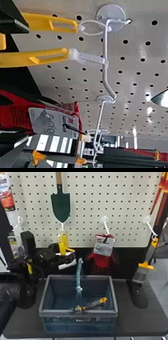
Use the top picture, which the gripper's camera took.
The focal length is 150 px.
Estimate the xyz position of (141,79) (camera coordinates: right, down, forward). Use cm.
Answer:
(9.6, -0.8, 24.5)

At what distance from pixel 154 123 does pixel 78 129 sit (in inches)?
8.32

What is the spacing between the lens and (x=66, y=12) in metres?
0.17

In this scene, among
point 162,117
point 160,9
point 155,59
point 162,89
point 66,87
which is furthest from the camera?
point 162,117

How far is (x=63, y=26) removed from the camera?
181 mm

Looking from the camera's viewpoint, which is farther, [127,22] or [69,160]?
[69,160]

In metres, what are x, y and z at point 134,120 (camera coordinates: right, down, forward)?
(0.128, 0.091, 0.369)

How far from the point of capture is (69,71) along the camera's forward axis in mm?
259

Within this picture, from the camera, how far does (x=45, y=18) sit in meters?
0.17

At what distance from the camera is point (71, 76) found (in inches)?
10.58

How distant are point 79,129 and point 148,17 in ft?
0.72

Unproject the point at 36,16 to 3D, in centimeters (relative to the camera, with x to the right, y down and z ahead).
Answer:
(-5.2, -7.4, 17.1)

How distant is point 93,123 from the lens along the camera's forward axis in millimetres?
419

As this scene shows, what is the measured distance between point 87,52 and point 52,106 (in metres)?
0.11

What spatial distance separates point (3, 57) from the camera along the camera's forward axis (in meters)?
0.13

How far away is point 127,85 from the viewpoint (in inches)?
10.30

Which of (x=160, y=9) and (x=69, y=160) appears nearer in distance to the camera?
(x=160, y=9)

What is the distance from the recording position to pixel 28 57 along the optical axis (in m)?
0.13

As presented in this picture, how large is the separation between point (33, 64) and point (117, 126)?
0.34 meters

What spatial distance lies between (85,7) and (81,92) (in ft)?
0.56

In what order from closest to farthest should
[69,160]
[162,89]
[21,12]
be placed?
[21,12] → [162,89] → [69,160]

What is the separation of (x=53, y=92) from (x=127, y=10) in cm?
21.7
